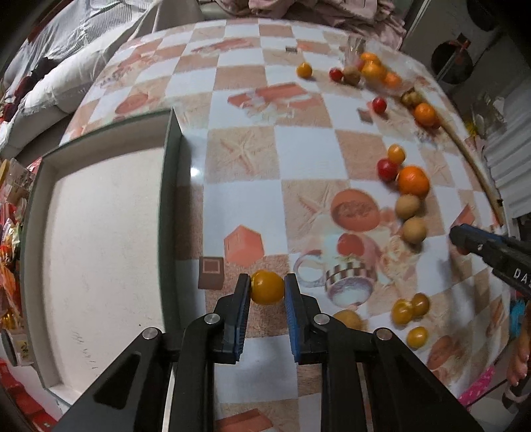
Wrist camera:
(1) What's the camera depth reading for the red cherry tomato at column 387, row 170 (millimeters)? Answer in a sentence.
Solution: The red cherry tomato at column 387, row 170 sits about 170 millimetres away.
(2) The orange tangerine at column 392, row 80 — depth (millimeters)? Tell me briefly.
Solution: 205 millimetres from the camera.
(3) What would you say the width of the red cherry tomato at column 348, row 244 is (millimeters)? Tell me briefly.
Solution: Something like 18 millimetres.
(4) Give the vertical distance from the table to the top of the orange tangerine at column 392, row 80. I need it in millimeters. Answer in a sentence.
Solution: It reaches 33 millimetres.
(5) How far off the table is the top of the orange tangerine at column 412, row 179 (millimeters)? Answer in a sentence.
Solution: Its top is 31 millimetres up.
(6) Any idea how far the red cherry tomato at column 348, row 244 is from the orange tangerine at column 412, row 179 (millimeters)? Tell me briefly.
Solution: Roughly 94 millimetres.
